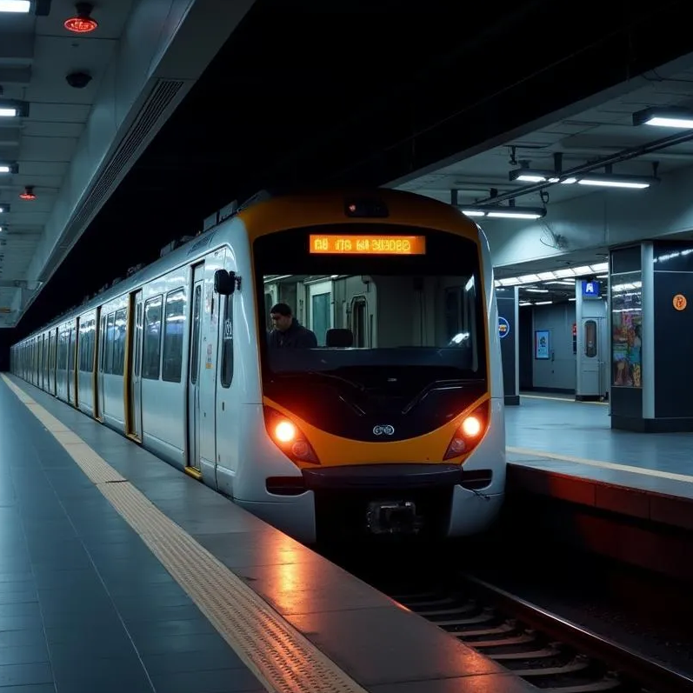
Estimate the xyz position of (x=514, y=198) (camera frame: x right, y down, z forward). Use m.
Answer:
(2.93, -2.58, 18.60)

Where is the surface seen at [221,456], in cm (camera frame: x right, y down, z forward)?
(-105, 93, 901)

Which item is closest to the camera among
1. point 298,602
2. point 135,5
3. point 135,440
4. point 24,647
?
point 24,647

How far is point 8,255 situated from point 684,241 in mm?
20830

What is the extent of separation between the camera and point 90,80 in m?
12.1

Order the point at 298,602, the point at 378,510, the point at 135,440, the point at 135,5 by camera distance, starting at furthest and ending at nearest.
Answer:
the point at 135,440
the point at 135,5
the point at 378,510
the point at 298,602

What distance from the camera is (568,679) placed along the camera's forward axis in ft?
21.1

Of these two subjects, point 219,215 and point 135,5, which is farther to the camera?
point 219,215

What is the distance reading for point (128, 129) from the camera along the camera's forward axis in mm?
10166

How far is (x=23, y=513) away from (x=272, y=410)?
224 centimetres

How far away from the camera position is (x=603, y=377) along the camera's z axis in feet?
92.6

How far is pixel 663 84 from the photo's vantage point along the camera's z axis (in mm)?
11132

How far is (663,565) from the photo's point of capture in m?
8.61

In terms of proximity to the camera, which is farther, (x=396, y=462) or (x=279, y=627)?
(x=396, y=462)

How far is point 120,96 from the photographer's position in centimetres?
1044

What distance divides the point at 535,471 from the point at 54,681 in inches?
264

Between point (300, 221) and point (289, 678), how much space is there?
491 centimetres

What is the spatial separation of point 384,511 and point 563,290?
22283 mm

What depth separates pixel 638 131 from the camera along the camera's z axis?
521 inches

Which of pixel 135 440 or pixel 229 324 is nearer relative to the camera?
pixel 229 324

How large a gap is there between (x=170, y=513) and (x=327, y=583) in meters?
2.63

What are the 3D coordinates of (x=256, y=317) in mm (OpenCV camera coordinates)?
(-691, -222, 8223)

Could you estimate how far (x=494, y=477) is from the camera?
8390 millimetres
